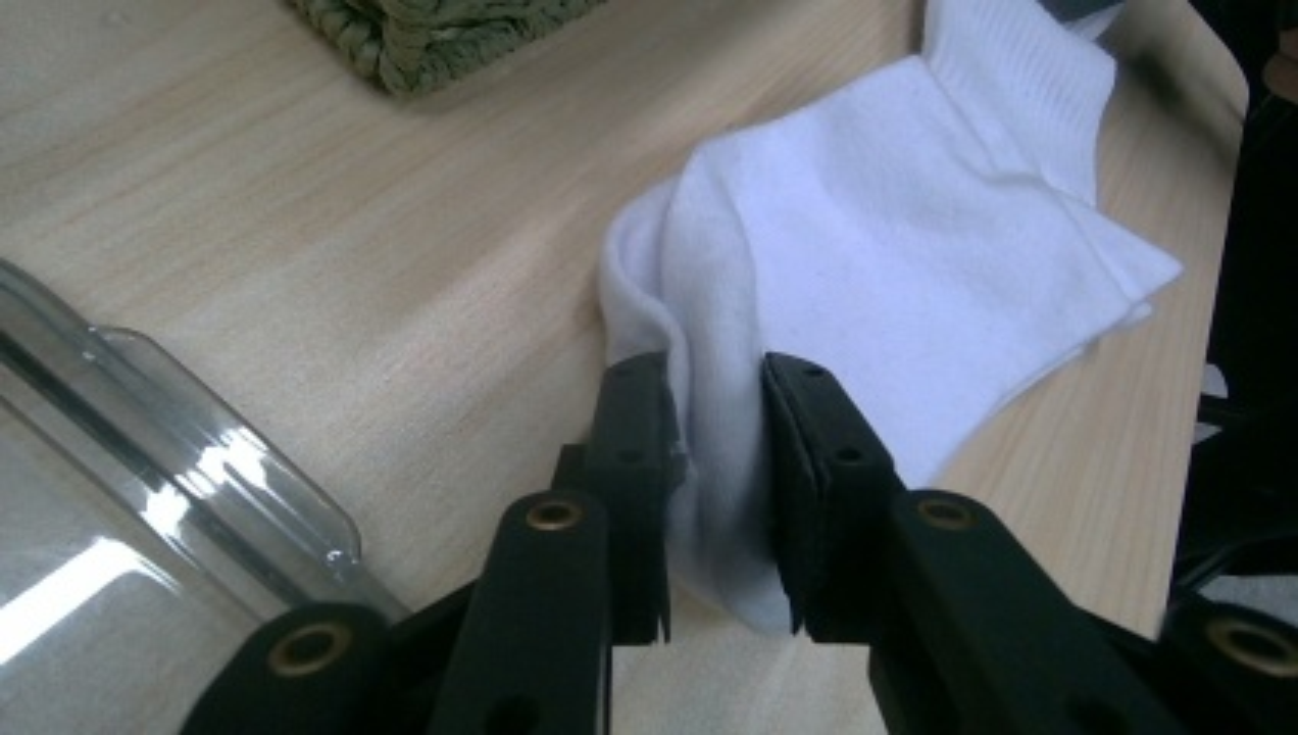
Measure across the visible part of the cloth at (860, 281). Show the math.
Physical size ~ 8.5 cm
Edges: (732, 135), (982, 421)
Apparent size = sqrt((982 - 732)**2 + (421 - 135)**2) = 380 px
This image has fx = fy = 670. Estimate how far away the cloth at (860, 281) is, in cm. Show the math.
Distance from the camera = focal length * physical size / apparent size = 670 * 8.5 / 380 = 15.0 cm
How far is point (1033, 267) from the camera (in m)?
0.178
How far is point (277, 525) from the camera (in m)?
0.086
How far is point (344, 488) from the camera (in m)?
0.093
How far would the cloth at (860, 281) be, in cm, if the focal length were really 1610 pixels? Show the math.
Distance from the camera = focal length * physical size / apparent size = 1610 * 8.5 / 380 = 36.0 cm
